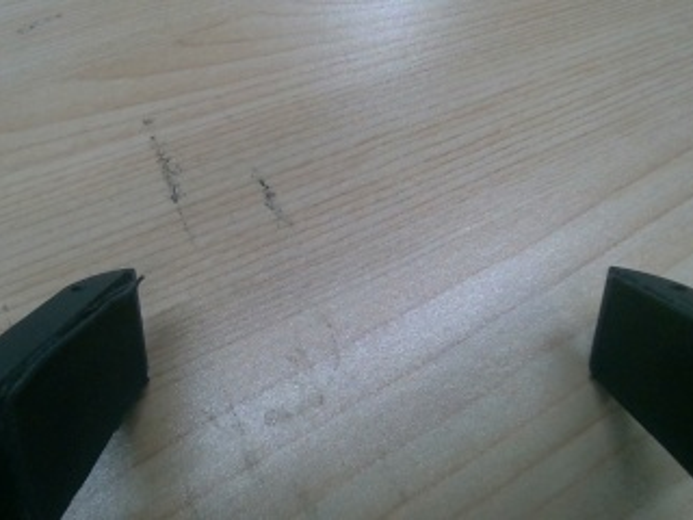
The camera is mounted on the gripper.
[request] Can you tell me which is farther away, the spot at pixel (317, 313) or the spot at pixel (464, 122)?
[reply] I think the spot at pixel (464, 122).
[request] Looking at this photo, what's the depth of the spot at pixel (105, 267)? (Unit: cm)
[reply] 10.4 centimeters or so.
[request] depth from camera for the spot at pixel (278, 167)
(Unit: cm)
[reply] Somewhere near 11.8 centimeters.
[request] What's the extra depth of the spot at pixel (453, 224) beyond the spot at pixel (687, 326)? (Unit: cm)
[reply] My estimate is 4.2 centimeters.
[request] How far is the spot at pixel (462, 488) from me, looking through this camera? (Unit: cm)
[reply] Its depth is about 8.8 centimeters.
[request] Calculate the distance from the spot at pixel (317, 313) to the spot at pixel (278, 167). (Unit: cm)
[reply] About 4.0 centimeters.
